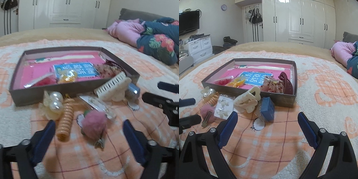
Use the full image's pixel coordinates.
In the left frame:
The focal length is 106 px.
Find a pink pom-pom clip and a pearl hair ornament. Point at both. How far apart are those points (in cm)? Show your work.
Pink pom-pom clip: at (94, 123), depth ≈ 12.7 cm
Pearl hair ornament: at (54, 101), depth ≈ 14.2 cm
Gap across the image ≈ 6.1 cm
Depth gap = 14.2 - 12.7 = 1.5 cm
Total distance = sqrt(gap across the image^2 + depth gap^2) = sqrt(6.1^2 + 1.5^2) = 6.3 cm
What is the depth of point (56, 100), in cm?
14.6
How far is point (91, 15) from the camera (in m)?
2.190
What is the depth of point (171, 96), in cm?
25.3
